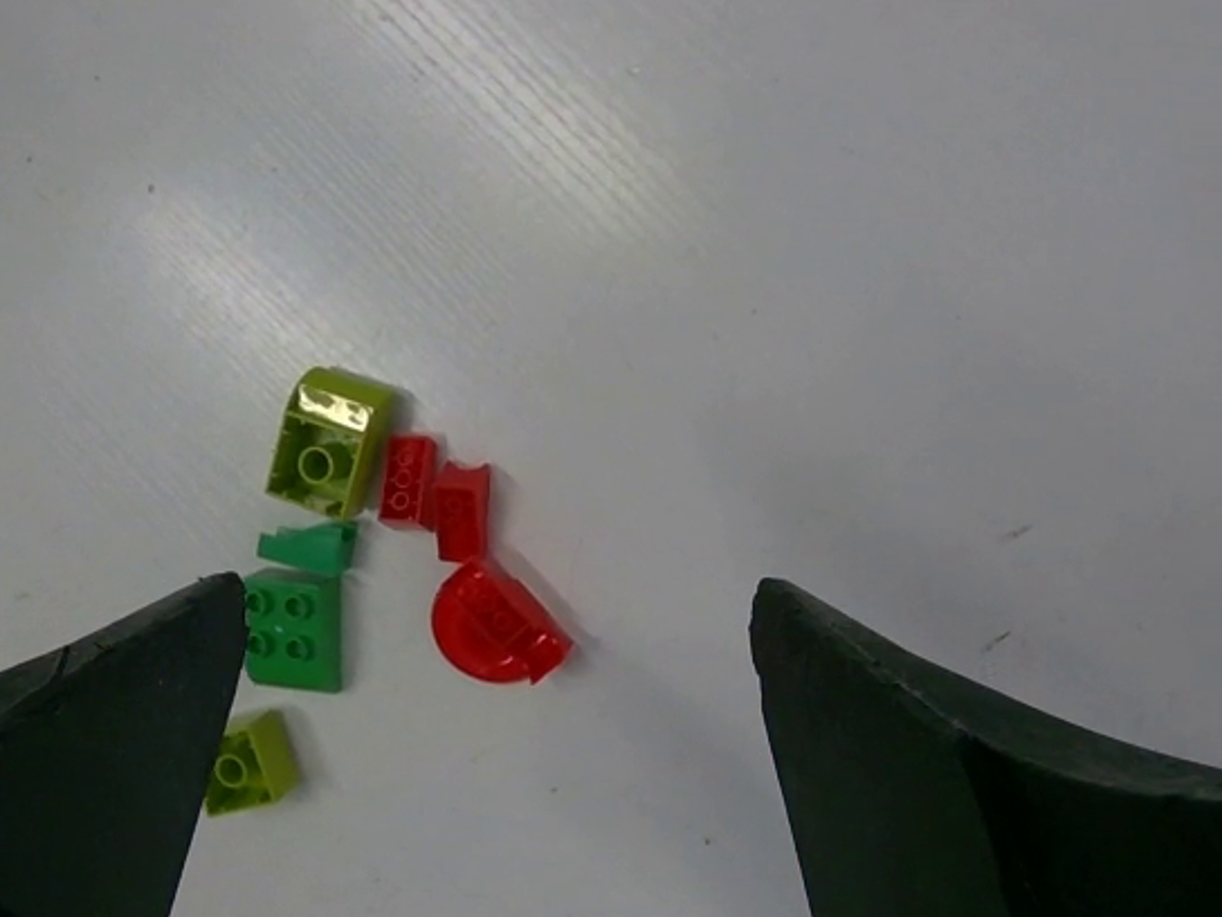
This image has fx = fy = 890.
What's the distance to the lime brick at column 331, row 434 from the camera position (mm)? The lime brick at column 331, row 434 sits about 317 mm away.
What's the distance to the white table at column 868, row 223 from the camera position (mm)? The white table at column 868, row 223 sits about 281 mm away.
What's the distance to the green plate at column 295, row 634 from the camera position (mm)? The green plate at column 295, row 634 sits about 323 mm away.
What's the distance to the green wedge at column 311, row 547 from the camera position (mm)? The green wedge at column 311, row 547 sits about 323 mm away.
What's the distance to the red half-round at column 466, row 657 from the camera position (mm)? The red half-round at column 466, row 657 sits about 320 mm away.
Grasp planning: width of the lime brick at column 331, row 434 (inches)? Close to 1.5 in.
